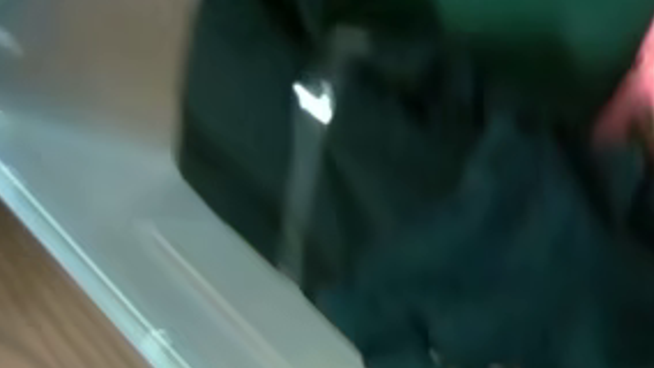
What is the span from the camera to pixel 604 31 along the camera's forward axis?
27.5 cm

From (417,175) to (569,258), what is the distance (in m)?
0.053

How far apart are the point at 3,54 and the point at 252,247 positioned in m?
0.116

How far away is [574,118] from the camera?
27.2 cm

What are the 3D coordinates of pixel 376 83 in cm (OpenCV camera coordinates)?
(1.6, -3.2, 24.1)

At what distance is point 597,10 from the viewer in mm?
276

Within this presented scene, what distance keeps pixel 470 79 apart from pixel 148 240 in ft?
0.418

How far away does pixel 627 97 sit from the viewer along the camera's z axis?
0.271 meters

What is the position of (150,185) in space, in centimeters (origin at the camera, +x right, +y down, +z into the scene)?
(-7.0, 0.0, 32.9)

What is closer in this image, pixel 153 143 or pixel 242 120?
pixel 242 120

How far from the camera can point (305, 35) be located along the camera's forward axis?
10.11 inches

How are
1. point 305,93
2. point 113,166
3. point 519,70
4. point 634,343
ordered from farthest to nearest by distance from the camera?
point 113,166 → point 519,70 → point 305,93 → point 634,343

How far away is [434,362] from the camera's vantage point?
227 mm

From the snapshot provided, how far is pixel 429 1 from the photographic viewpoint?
289 millimetres

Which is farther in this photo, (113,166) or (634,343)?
(113,166)

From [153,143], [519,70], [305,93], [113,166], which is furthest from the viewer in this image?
[153,143]

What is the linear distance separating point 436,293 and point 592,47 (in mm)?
121

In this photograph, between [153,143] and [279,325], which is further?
[153,143]

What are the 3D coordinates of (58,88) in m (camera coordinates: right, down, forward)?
(-0.104, -0.039, 0.322)

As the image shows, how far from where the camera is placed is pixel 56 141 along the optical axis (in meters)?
0.308

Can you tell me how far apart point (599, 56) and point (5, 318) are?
329 millimetres

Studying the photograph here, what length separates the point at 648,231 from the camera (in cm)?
23.0

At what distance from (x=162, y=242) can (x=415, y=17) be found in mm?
125
